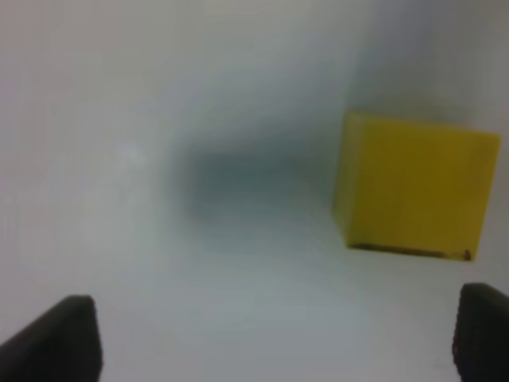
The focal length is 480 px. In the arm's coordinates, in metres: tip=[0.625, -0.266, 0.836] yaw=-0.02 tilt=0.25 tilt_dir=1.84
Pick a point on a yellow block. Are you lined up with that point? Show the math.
Yellow block: pixel (413, 186)
Spot straight below the gripper: (269, 240)
Gap right in the image ≈ 0.041 m
Gap up in the image ≈ 0.029 m
Image right, in the arm's axes = (cos(yaw), sin(yaw)) = (cos(-0.02), sin(-0.02)) = (1.000, -0.020)
Image up, in the arm's axes = (-sin(yaw), cos(yaw)) = (0.020, 1.000)
Move = gap right × image right + gap up × image up = 0.041 × (1.000, -0.020) + 0.029 × (0.020, 1.000) = (0.042, 0.028) m
Goal = tip + move = (0.625, -0.266) + (0.042, 0.028) = (0.667, -0.238) m
Length of the move = √(0.042² + 0.028²) = 0.050 m
Lined up (within 0.02 m)? 0.050 ≥ 0.02, so no
